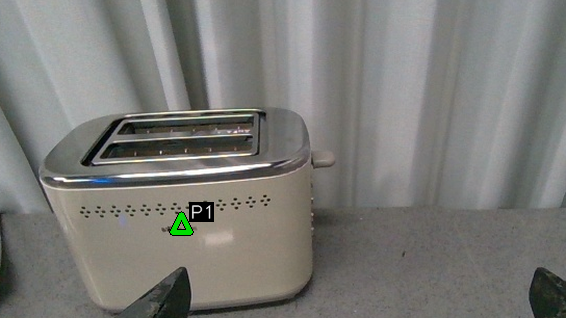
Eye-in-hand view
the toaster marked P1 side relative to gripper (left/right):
Left.
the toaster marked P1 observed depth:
37.7 centimeters.
